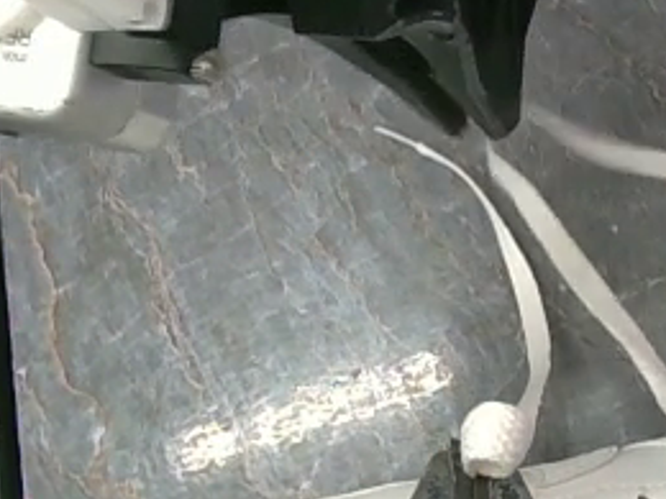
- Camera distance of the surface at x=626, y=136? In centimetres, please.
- Around 32.7 cm.
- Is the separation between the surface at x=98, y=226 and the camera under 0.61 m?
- yes
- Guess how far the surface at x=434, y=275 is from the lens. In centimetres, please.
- The camera is 33.4 cm from the surface at x=434, y=275.
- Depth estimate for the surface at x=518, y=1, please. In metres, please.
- Its depth is about 0.272 m.
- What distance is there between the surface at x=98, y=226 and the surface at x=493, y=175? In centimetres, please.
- I get 14.8 cm.
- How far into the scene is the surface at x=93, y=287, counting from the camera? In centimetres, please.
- 37.8 cm, roughly.
